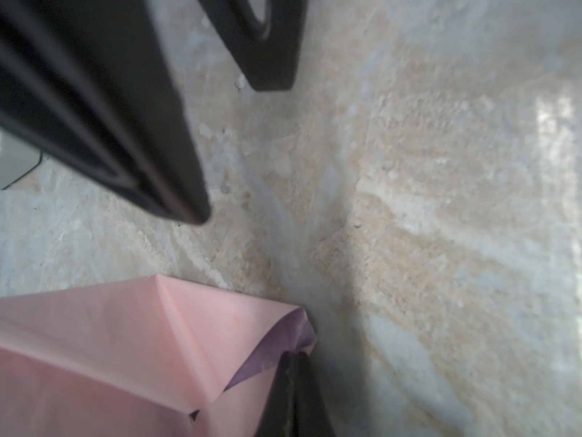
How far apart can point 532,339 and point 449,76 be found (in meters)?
0.076

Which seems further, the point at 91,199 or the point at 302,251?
the point at 91,199

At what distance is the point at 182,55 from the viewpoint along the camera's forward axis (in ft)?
0.458

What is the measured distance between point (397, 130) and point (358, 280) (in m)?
0.051

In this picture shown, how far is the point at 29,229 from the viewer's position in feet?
0.767

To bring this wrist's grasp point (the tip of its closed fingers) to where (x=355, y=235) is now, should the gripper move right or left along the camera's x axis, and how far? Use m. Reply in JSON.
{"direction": "right", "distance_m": 0.023}

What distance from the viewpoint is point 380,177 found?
0.284 ft

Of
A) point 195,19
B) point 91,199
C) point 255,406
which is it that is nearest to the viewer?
point 255,406

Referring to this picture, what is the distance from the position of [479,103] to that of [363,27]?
48 mm

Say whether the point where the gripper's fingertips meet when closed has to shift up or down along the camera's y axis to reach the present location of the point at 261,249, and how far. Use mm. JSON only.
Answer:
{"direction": "up", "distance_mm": 40}

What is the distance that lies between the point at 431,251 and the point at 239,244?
0.079 meters

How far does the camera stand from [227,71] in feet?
0.403

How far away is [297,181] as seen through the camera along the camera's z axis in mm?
102

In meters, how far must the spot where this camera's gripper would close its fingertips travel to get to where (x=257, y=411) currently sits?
0.032

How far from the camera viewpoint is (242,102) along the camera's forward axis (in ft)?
0.386

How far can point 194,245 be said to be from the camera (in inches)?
5.09

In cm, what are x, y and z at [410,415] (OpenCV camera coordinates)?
(3.9, 6.1, 7.9)

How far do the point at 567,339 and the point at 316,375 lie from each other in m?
0.076

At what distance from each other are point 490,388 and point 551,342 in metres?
0.020

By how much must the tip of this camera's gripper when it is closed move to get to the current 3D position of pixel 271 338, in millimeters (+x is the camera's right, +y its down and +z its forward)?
(-10, -6, 10)

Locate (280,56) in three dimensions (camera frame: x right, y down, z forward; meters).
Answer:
(-0.003, -0.045, 0.075)

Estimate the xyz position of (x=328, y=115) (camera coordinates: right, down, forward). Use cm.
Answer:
(1.5, -3.8, 9.7)

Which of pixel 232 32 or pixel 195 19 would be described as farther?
pixel 195 19

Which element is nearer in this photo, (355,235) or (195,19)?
(355,235)

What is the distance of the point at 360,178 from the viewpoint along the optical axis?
90mm

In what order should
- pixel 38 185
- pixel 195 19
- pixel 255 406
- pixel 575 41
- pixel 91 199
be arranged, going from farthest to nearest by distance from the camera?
pixel 38 185
pixel 91 199
pixel 195 19
pixel 255 406
pixel 575 41

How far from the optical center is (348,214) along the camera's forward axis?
3.60 inches
